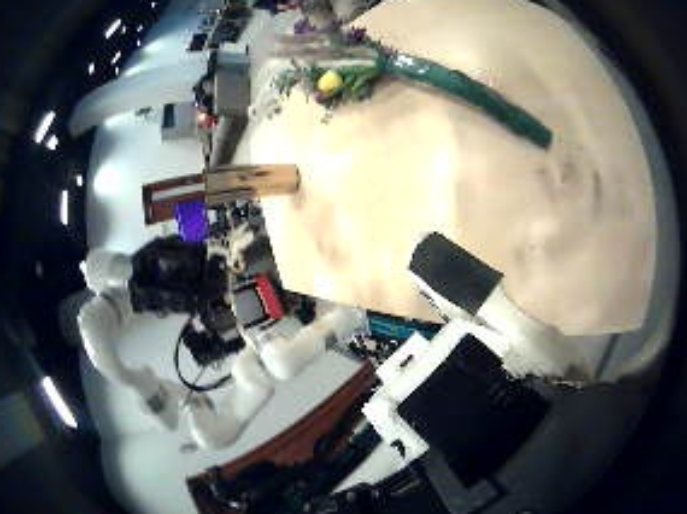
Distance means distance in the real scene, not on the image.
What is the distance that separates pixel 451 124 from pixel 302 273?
645mm

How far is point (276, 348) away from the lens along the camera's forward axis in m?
0.418

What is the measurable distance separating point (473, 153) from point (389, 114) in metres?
0.181

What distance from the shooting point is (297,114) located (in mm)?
473

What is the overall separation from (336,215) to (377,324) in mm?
358

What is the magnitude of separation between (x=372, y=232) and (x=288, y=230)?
1.299 feet

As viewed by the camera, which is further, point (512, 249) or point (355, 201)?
point (355, 201)

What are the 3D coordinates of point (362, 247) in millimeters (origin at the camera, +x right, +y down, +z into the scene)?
(48, -24, 446)

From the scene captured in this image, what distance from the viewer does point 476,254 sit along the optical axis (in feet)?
0.875

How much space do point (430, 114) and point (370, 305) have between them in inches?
17.95

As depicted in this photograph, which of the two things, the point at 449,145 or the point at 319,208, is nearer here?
the point at 449,145

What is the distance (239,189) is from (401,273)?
1.532 feet

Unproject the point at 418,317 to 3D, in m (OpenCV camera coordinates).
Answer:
(0.169, 0.138, 0.384)

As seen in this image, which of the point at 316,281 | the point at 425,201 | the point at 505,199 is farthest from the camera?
the point at 316,281

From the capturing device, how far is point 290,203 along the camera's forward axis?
2.058ft

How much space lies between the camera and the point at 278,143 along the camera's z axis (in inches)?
23.09

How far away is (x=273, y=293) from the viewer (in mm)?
1625

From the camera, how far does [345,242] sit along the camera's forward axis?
1.585 ft

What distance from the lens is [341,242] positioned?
0.496 meters

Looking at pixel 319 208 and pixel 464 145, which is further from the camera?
pixel 319 208

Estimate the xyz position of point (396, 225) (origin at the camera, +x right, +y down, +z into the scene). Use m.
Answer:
(0.110, -0.065, 0.365)

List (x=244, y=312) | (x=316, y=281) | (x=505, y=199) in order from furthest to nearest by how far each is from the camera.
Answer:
(x=244, y=312)
(x=316, y=281)
(x=505, y=199)

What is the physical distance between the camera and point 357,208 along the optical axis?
1.388 feet
